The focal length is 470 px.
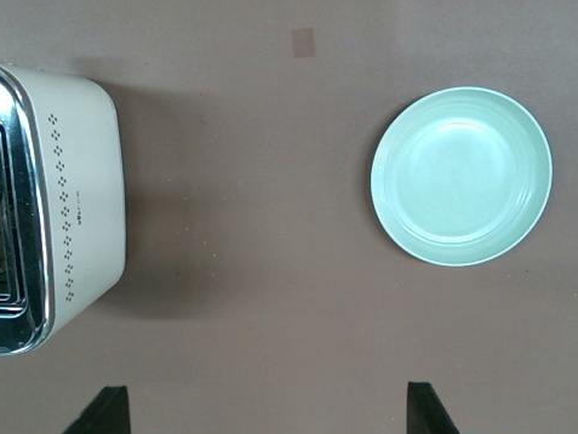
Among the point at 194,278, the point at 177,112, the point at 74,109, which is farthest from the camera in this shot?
the point at 194,278

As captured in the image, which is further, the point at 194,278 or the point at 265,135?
the point at 194,278

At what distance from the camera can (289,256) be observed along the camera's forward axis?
56.2cm

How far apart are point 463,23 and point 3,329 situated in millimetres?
537

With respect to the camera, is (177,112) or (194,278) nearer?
(177,112)

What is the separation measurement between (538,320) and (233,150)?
421 millimetres

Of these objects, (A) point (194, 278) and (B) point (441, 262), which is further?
(A) point (194, 278)

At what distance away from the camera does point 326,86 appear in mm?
521

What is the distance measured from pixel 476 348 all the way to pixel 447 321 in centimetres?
5.2

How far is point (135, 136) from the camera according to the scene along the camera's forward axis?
0.542 meters

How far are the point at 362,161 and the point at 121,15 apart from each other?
0.311 metres

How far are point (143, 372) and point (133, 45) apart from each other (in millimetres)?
397

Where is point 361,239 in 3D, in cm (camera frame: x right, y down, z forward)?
(8.6, 2.6, 55.3)

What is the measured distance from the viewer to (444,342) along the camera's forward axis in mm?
574

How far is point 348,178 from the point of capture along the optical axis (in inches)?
21.26

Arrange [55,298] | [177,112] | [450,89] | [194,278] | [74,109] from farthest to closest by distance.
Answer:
[194,278] > [177,112] > [450,89] > [74,109] > [55,298]

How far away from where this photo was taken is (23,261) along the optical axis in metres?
0.388

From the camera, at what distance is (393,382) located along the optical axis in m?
0.588

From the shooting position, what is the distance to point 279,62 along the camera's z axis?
518mm

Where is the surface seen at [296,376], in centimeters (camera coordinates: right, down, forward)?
(1.0, 20.2, 59.3)

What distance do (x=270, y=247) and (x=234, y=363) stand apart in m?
0.158

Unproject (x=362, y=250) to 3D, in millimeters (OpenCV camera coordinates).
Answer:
(88, 40, 556)

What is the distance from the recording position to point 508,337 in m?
0.569
